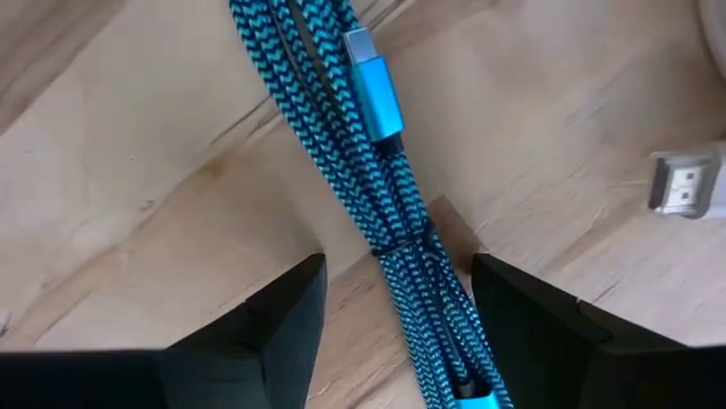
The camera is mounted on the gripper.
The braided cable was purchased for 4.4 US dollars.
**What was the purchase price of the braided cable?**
The braided cable was purchased for 4.4 US dollars.

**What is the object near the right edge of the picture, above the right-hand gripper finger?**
A white USB plug

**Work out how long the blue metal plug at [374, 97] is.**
About 2.5 cm

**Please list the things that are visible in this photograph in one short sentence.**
A bundled braided cable with blue connectors, a white USB plug, and two dark gripper fingers are visible on a wooden surface.

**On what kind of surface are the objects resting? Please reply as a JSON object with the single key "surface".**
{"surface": "light wood-grained surface"}

